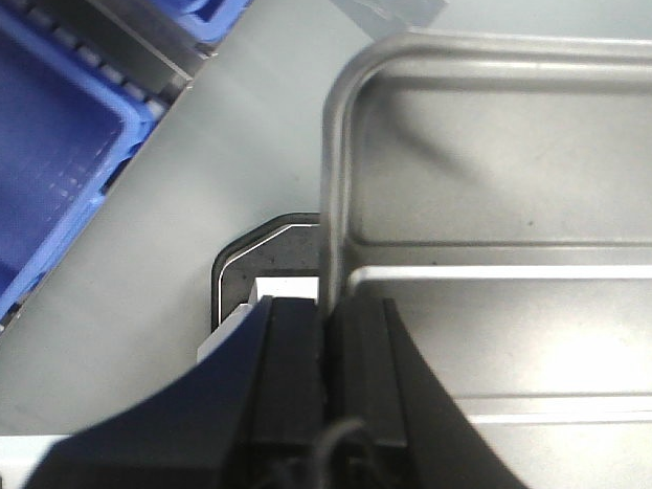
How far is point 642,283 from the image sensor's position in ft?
0.465

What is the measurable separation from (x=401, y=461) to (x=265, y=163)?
948 millimetres

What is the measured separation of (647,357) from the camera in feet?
0.490

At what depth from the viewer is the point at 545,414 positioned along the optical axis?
150 mm

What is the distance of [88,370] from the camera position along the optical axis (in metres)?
0.987

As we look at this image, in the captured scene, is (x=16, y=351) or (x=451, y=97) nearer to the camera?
(x=451, y=97)

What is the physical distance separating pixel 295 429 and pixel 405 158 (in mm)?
77

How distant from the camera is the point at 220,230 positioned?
973 mm

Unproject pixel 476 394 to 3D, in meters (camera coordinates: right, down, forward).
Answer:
(0.042, 0.042, 0.149)

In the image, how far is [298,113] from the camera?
1.031 metres

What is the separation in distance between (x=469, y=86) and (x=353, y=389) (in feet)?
0.276

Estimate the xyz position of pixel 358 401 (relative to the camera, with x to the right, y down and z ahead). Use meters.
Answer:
(0.005, 0.025, 0.082)

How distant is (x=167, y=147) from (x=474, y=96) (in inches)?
34.85

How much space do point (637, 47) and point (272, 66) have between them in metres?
0.922

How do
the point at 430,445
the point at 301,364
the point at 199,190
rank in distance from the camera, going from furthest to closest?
1. the point at 199,190
2. the point at 301,364
3. the point at 430,445

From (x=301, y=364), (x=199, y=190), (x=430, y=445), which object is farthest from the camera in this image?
(x=199, y=190)

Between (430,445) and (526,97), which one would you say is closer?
(430,445)

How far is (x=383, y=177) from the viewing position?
133 millimetres

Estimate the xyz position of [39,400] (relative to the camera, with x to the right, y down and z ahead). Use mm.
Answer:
(-552, 300, 1004)

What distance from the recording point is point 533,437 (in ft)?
0.512

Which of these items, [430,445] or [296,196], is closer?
[430,445]

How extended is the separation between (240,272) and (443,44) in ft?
2.848

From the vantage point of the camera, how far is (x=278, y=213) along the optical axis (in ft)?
3.430
